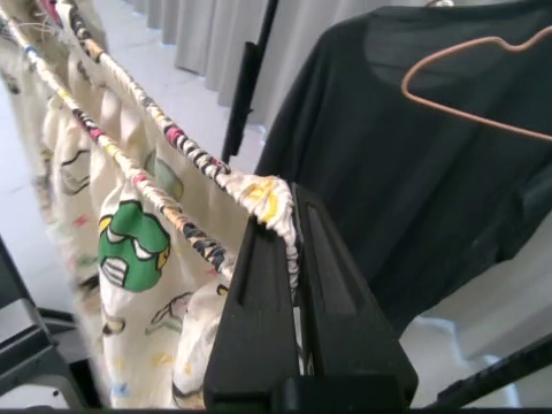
Question: How far does pixel (498,222) lie from the point of view of this shot?
A) 331 mm
B) 626 mm
C) 1183 mm
Answer: B

Question: Pixel (414,153) — depth?
A) 1286 mm
B) 846 mm
C) 1954 mm
D) 557 mm
Answer: D

Question: Estimate, in the real 3D scene, the distance from pixel (414,153) to pixel (518,276).
A) 432 mm
B) 1428 mm
C) 786 mm
Answer: C

Question: Check whether pixel (518,276) lies at a greater depth than pixel (378,163).
A) No
B) Yes
Answer: B

Question: how far away is pixel (469,176) from the camera in this shot
A) 571 mm
B) 328 mm
C) 108 mm
D) 188 mm
Answer: A

Question: Is the camera closer to pixel (497,236) than to pixel (181,91)?
A) No
B) Yes
Answer: B

